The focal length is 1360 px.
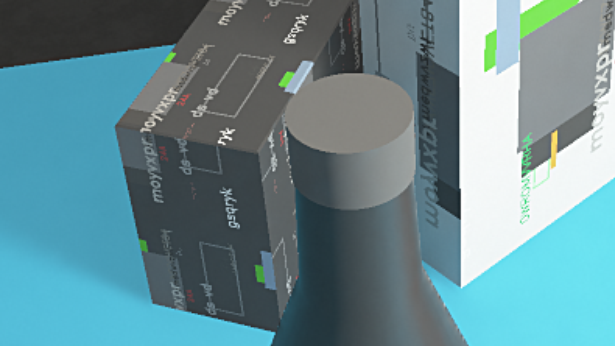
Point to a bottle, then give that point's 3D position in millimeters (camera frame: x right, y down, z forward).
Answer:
(366, 332), at (15, 40, 338)

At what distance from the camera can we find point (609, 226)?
610 mm

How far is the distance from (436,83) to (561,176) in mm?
103

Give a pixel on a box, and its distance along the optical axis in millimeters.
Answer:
(234, 120), 525 millimeters

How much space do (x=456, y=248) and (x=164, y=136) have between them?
13.7 centimetres

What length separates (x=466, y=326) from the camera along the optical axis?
57.1 centimetres

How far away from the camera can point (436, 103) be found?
1.750 ft

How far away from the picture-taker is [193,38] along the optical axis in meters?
0.570

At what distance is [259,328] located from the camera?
578 millimetres

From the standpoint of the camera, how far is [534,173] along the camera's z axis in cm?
58.3

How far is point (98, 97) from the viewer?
0.713 m

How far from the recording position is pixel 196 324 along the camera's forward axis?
584mm

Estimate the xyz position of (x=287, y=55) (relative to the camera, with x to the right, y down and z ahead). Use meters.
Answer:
(-0.008, -0.048, 0.555)

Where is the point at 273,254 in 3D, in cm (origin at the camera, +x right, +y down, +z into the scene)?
(-1.4, 3.3, 54.6)
